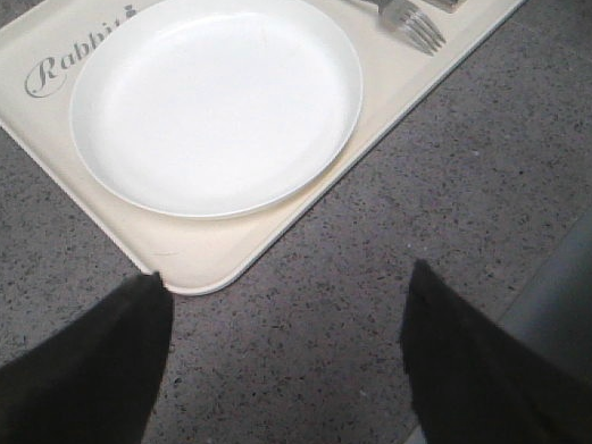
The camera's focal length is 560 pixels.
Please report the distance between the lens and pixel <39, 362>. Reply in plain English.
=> The depth of pixel <39, 362> is 8.1 centimeters.
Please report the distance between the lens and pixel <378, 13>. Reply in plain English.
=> The depth of pixel <378, 13> is 38.9 centimeters.
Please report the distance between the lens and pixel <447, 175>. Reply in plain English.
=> The depth of pixel <447, 175> is 32.9 centimeters.
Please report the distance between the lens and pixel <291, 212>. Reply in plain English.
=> The depth of pixel <291, 212> is 31.9 centimeters.
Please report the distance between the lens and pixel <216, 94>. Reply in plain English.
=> The depth of pixel <216, 94> is 36.3 centimeters.
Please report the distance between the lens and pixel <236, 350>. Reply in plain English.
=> The depth of pixel <236, 350> is 29.0 centimeters.
